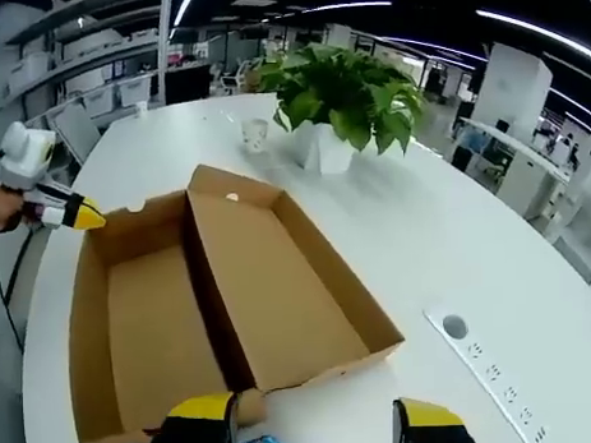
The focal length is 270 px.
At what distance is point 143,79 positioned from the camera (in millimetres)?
1660

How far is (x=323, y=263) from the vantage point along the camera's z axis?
1.137 ft

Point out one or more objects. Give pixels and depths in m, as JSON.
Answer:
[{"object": "bench", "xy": [406, 250], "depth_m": 0.424}, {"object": "white power strip", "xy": [508, 384], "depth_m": 0.220}]

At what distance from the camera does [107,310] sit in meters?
0.276

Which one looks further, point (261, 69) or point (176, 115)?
point (176, 115)

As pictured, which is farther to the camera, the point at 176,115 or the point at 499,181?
the point at 499,181

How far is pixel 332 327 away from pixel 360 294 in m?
0.052

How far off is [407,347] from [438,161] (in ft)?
2.600

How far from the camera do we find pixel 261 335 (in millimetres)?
201

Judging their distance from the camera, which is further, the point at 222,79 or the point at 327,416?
the point at 222,79

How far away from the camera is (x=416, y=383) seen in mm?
235

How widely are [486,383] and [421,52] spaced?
6508 millimetres

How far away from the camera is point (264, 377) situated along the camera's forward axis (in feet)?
0.540

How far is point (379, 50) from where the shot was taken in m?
5.106

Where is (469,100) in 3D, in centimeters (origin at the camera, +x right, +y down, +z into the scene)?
(332.7, -263.9, 421.0)

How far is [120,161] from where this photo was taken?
0.670m

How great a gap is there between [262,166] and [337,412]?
1.765 ft

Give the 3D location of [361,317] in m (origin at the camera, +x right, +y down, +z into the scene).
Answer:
(0.076, 0.109, 0.288)
